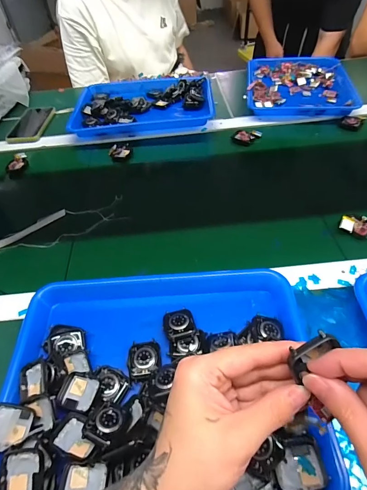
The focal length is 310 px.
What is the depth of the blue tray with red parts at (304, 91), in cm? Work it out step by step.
Edge pixels: (245, 94), (358, 92)
Real size ≈ 28.3 cm
Size in the image = √((358 − 245)² + (94 − 92)²) = 113 px
Depth = focal length × real size / size in the image = 310 × 28.3 / 113 = 77.6 cm
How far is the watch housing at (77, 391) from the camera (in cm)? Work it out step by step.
Edge pixels: (86, 375), (69, 411)
Real size ≈ 4.3 cm
Size in the image = √((86 − 69)² + (411 − 375)²) = 40 px
Depth = focal length × real size / size in the image = 310 × 4.3 / 40 = 33.3 cm
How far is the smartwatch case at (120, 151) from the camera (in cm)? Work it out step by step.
Edge pixels: (108, 152), (132, 152)
Real size ≈ 5.2 cm
Size in the image = 132 − 108 = 24 px
Depth = focal length × real size / size in the image = 310 × 5.2 / 24 = 67.2 cm
